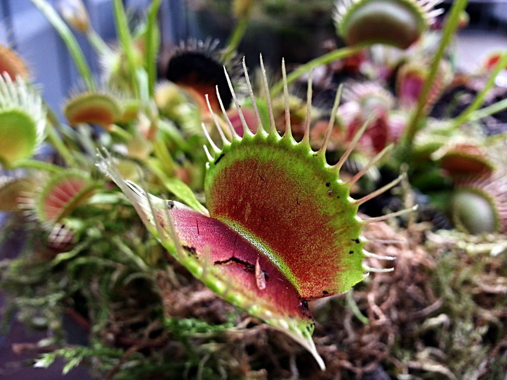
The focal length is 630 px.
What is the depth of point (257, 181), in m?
0.079
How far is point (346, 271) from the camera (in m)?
0.076
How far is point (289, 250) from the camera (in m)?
0.078
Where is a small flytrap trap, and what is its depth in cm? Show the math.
Location: (266, 219)
Opposite edges: (102, 152), (359, 280)
Size in the image = √((359 − 102)² + (280 − 152)²) = 287 px
True size ≈ 3.5 cm
Depth = focal length × true size ÷ size in the image = 630 × 3.5 ÷ 287 = 7.7 cm
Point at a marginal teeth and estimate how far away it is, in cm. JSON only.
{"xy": [268, 99], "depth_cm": 7.1}
